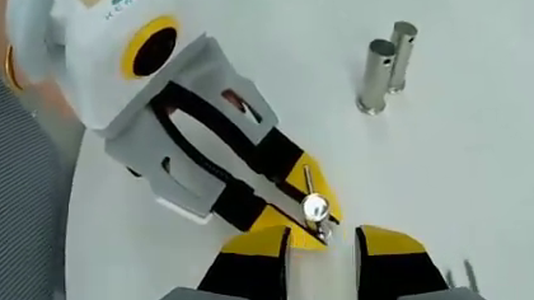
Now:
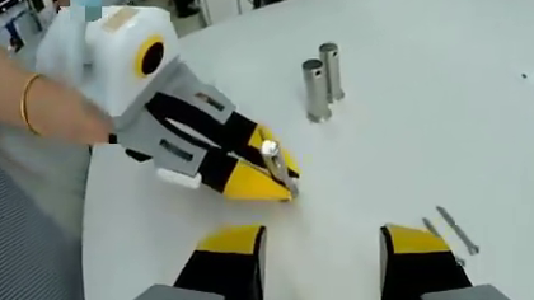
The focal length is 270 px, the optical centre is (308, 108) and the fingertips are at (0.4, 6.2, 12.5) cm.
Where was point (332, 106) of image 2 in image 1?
[388, 96]
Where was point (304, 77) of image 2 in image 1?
[368, 58]
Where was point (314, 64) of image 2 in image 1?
[385, 48]
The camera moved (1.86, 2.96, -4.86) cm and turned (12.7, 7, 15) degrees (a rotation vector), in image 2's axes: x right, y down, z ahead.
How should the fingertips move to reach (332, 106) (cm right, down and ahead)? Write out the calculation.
Match in image 1: (388, 96)
Lens distortion: small
With the camera's turn undone = (388, 96) rotated by (-12.7, -7, -15) degrees = (356, 139)
Disparity in y = 139 − 106 = 33 px
Pixels from centre = 139 − 108 = 31 px
Depth = (focal length × move down − pixels from centre × move ahead) ÷ disparity = (270 × 2.96 − 31 × (-4.86)) ÷ 33 = (799.2 − (-150.66)) ÷ 33 = 949.86 ÷ 33 = 28.8 cm
Right of the camera = (x − centre x) × depth ÷ focal length = (332 − 308) × 28.8 ÷ 270 = 2.6 cm
Down from the camera = (y − centre y) × depth ÷ focal length = (106 − 108) × 28.8 ÷ 270 = -0.2 cm
From the fingertips = (right, down, depth) − fingertips = (2.6, -0.2, 28.8) − (0.4, 6.2, 12.5) = (2.2, -6.4, 16.3) cm
Is that point where the fingertips would close? no
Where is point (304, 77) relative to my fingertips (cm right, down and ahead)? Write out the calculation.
Match in image 1: (368, 58)
Lens distortion: small
With the camera's turn undone = (368, 58) rotated by (-12.7, -7, -15) degrees = (327, 109)
Disparity in y = 109 − 77 = 32 px
Pixels from centre = 109 − 108 = 1 px
Depth = (focal length × move down − pixels from centre × move ahead) ÷ disparity = (270 × 2.96 − 1 × (-4.86)) ÷ 32 = (799.2 − (-4.86)) ÷ 32 = 804.06 ÷ 32 = 25.1 cm
Right of the camera = (x − centre x) × depth ÷ focal length = (304 − 308) × 25.1 ÷ 270 = -0.4 cm
Down from the camera = (y − centre y) × depth ÷ focal length = (77 − 108) × 25.1 ÷ 270 = -2.9 cm
From the fingertips = (right, down, depth) − fingertips = (-0.4, -2.9, 25.1) − (0.4, 6.2, 12.5) = (-0.8, -9.1, 12.6) cm
Is that point where the fingertips would close? no
